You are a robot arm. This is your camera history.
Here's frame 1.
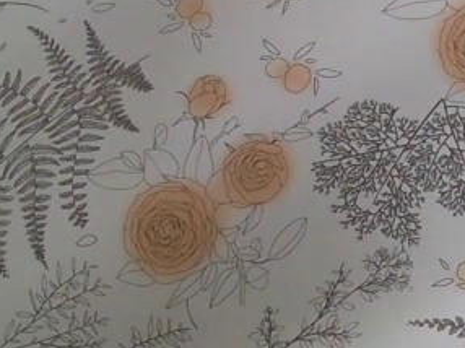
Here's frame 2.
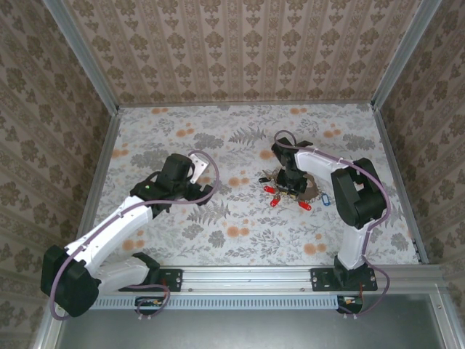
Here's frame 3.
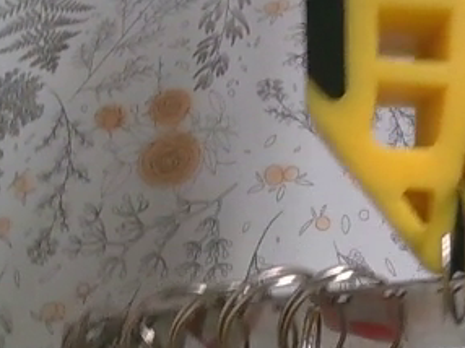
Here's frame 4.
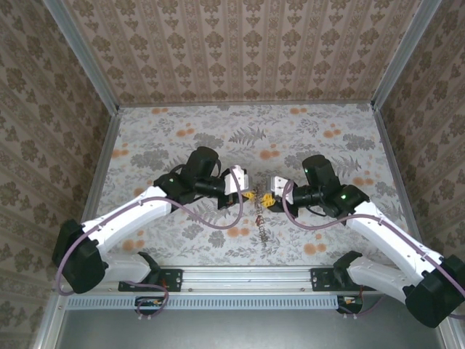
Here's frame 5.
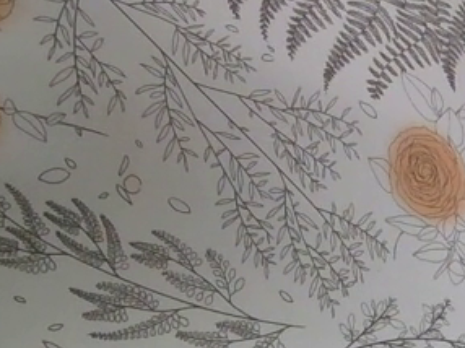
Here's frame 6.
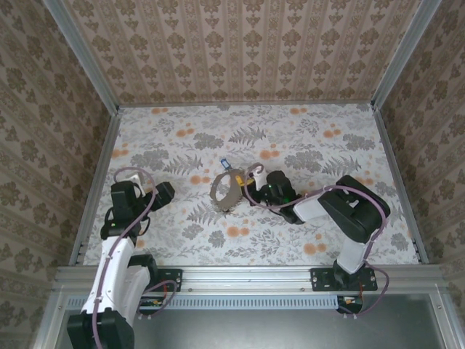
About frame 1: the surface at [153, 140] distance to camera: 27.2 cm
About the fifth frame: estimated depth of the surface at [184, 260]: 20.5 cm
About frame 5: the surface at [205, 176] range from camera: 21.6 cm
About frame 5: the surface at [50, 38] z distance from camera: 20.9 cm
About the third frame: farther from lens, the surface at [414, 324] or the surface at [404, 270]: The surface at [404, 270]
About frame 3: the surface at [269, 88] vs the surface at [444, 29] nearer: The surface at [444, 29]
